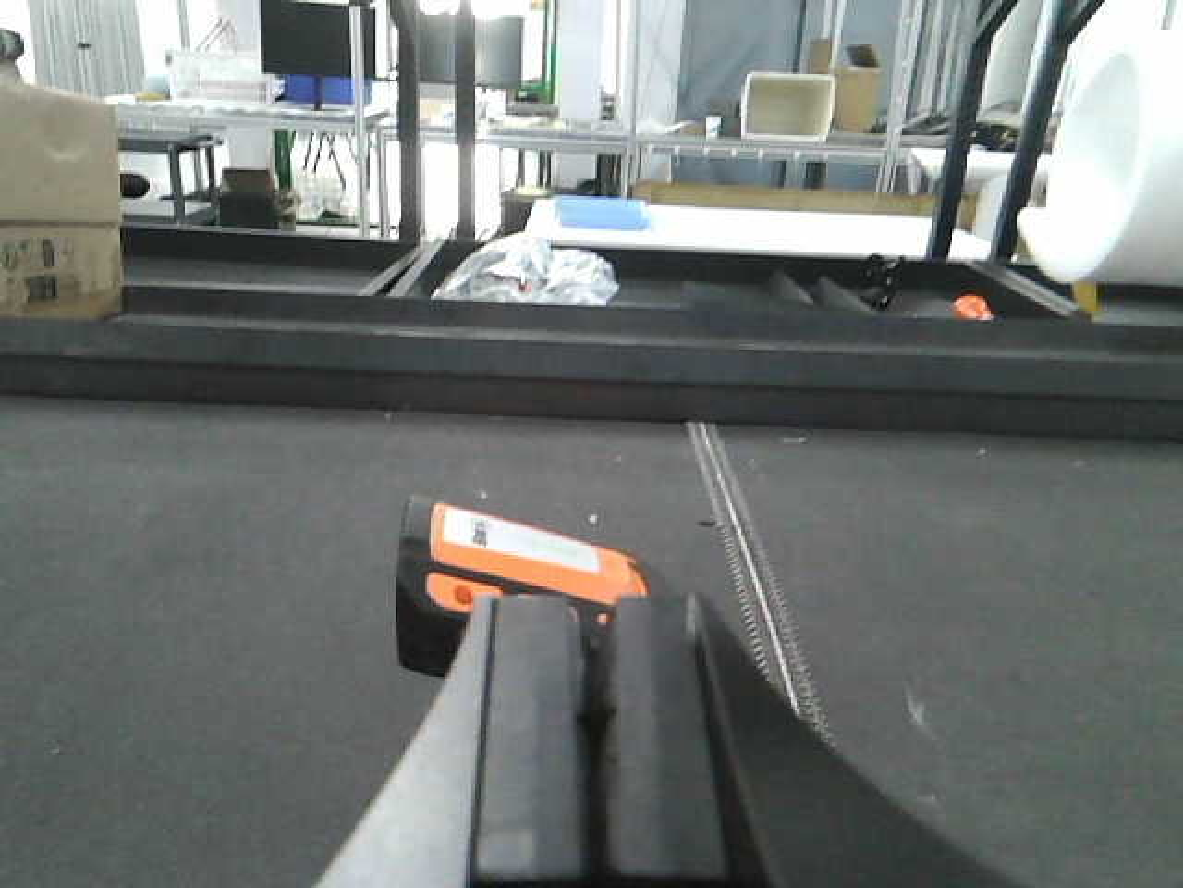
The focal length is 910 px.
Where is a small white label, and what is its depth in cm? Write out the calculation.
Position in the image: (466, 528)
Opposite edges: (444, 524), (596, 555)
Size in pixels = sqrt((596 - 444)**2 + (555 - 524)**2) = 155 px
Actual size ~ 5.6 cm
Distance from the camera = focal length * actual size / size in pixels = 910 * 5.6 / 155 = 32.9 cm
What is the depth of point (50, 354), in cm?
87.8
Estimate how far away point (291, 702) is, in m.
0.499
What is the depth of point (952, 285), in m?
1.865
